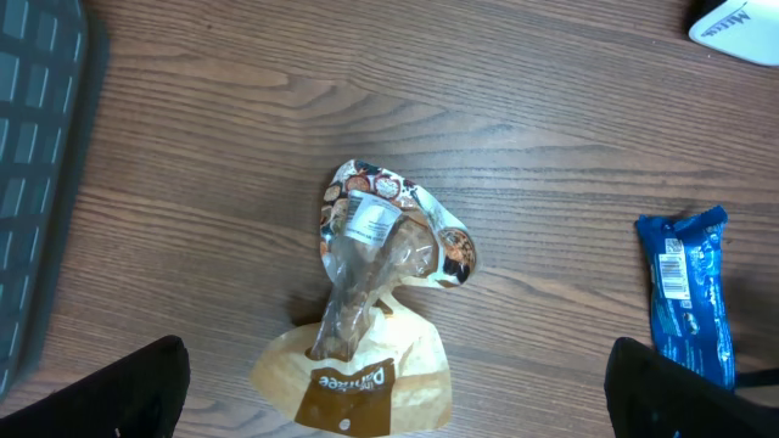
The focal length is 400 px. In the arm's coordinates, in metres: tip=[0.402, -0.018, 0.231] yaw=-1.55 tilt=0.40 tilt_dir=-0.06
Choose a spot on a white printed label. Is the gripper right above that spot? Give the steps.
White printed label: pixel (371, 217)
Spot straight below the gripper: (381, 252)
Offset right in the picture: about -0.007 m
Offset up in the picture: about 0.025 m
Picture right, in the arm's axes = (cos(yaw), sin(yaw)) = (cos(-1.55), sin(-1.55)) = (0.021, -1.000)
Picture up, in the arm's axes = (-sin(yaw), cos(yaw)) = (1.000, 0.021)
Move = offset right * picture right + offset up * picture up = -0.007 * (0.021, -1.000) + 0.025 * (1.000, 0.021) = (0.025, 0.008) m
New position = tip + move = (0.402, -0.018) + (0.025, 0.008) = (0.427, -0.010) m
Distance to move = sqrt(0.025^2 + 0.008^2) = 0.026 m
Lined up (within 0.02 m)? 0.026 >= 0.02, so no
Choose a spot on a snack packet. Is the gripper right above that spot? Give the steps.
Snack packet: pixel (349, 372)
Spot straight below the gripper: (381, 252)
Offset right in the picture: about -0.023 m
Offset up in the picture: about -0.089 m
Picture right, in the arm's axes = (cos(yaw), sin(yaw)) = (cos(-1.55), sin(-1.55)) = (0.021, -1.000)
Picture up, in the arm's axes = (-sin(yaw), cos(yaw)) = (1.000, 0.021)
Move = offset right * picture right + offset up * picture up = -0.023 * (0.021, -1.000) + (-0.089) * (1.000, 0.021) = (-0.089, 0.021) m
New position = tip + move = (0.402, -0.018) + (-0.089, 0.021) = (0.313, 0.003) m
Distance to move = sqrt((-0.089)^2 + 0.021^2) = 0.091 m
Lined up (within 0.02 m)? 0.091 >= 0.02, so no
